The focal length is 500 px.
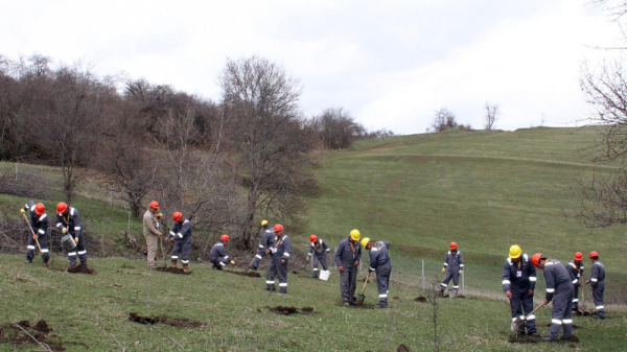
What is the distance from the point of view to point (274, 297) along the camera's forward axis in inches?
598

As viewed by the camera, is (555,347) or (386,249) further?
(386,249)

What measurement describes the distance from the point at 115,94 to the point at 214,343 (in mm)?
64438

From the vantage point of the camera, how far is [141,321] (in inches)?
372

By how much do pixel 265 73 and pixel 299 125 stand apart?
4813 mm

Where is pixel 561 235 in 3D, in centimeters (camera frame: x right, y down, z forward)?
(2642, 634, 5328)

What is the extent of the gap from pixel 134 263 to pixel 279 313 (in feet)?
27.4

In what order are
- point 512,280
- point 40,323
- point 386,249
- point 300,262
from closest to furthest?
point 40,323, point 512,280, point 386,249, point 300,262

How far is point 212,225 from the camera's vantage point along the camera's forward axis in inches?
1236

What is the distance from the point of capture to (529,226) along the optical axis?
2223 inches

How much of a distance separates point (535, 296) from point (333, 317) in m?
19.7

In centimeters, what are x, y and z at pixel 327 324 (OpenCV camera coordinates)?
(33, 343, 1155)

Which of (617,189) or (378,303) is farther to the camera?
(378,303)

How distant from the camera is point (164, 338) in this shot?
27.9ft

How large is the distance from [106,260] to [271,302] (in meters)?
7.57

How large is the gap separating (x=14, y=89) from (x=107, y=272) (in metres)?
42.9

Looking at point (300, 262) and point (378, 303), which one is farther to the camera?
point (300, 262)

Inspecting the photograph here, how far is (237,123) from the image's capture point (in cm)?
3812

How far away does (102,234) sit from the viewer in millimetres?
26172

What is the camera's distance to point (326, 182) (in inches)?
2933

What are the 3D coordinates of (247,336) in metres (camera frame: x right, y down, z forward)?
(-1.22, 2.97, 9.23)

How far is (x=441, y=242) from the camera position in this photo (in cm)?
5056

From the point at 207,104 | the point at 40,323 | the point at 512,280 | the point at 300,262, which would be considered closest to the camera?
the point at 40,323
